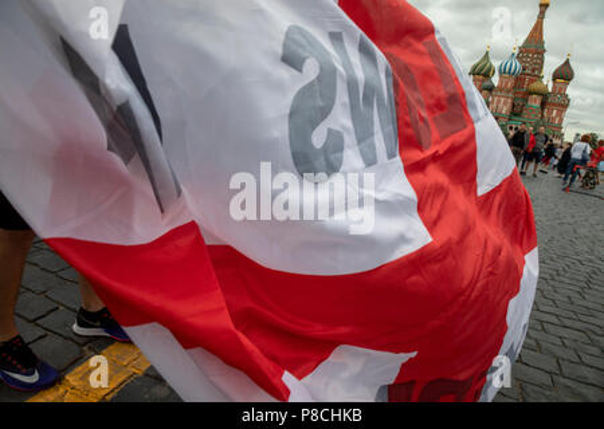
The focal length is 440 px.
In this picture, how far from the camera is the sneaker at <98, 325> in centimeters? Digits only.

154

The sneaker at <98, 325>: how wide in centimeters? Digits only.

10

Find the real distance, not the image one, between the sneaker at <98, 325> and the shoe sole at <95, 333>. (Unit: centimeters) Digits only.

3

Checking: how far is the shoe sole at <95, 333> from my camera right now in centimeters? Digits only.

154

